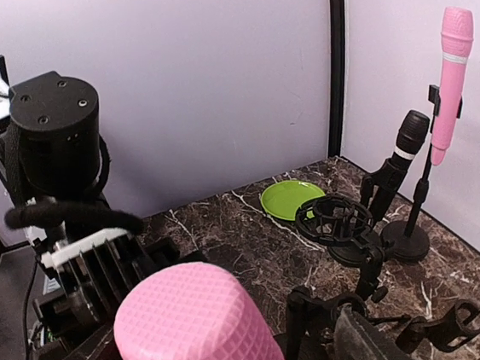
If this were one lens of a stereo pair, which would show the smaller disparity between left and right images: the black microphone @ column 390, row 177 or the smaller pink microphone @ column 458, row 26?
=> The black microphone
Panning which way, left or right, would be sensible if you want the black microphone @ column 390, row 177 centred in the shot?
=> Right
